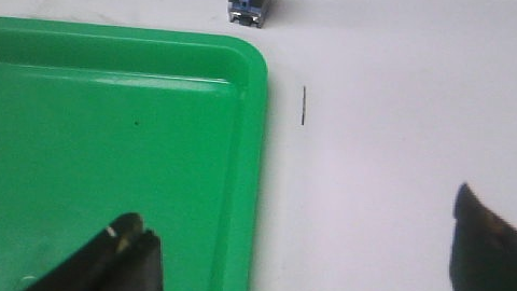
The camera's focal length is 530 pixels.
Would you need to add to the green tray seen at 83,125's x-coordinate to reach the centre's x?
Yes.
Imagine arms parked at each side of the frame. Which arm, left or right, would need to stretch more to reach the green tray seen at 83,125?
Right.
